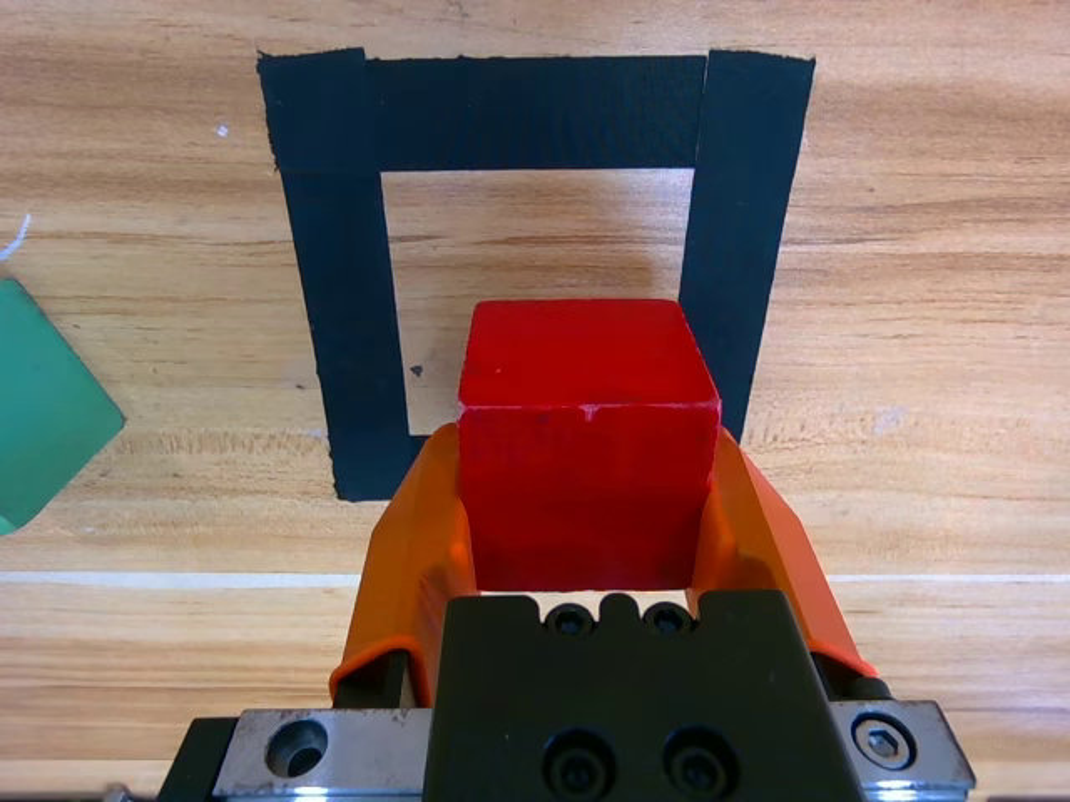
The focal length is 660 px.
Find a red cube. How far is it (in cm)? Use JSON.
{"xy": [592, 405], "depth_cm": 10.1}
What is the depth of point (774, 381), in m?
0.154
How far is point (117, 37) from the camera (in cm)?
11.8
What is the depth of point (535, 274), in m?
0.141
